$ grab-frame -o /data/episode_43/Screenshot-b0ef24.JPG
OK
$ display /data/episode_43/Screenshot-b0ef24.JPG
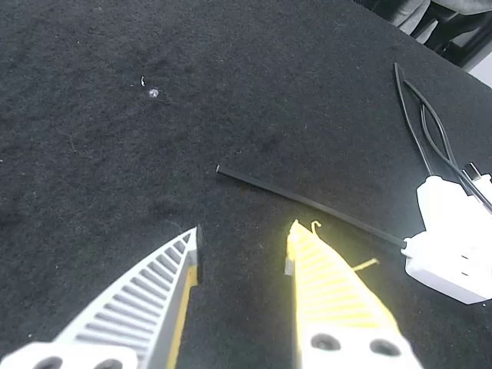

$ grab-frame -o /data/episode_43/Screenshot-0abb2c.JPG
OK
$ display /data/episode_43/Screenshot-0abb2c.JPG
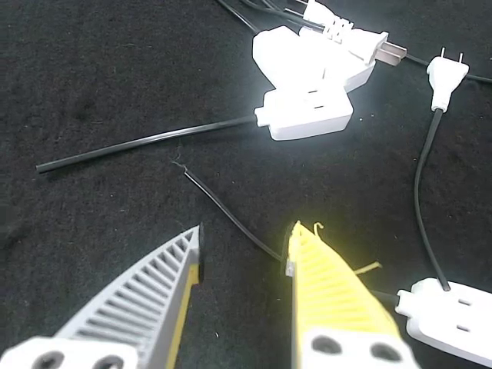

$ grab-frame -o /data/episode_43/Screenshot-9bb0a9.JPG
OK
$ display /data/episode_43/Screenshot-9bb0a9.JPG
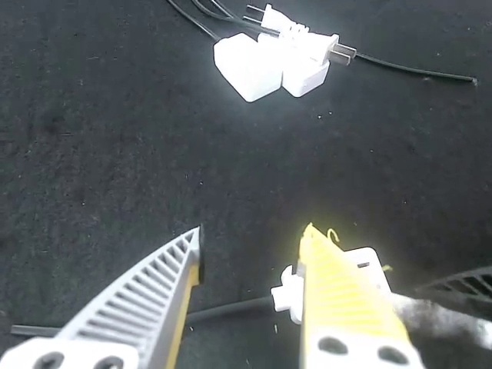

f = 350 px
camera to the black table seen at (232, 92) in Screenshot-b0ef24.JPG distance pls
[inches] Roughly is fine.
10
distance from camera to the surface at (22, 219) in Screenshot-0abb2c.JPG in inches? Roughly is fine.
8
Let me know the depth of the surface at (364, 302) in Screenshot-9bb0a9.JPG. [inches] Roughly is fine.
3
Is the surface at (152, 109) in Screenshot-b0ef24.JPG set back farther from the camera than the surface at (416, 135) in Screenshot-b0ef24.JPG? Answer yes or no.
no
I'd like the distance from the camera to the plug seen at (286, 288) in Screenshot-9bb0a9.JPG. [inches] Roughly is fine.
7
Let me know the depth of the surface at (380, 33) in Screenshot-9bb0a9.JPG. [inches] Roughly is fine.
11
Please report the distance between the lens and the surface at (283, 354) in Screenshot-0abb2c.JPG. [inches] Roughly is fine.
7
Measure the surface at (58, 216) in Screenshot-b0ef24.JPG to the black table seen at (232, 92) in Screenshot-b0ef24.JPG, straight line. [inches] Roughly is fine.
6
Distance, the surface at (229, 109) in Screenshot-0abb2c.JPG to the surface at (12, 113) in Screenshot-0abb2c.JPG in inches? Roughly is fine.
5
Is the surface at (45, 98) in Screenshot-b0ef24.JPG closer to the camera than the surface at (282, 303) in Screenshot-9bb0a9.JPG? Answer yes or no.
no
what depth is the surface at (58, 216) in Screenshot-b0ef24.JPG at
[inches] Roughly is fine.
7
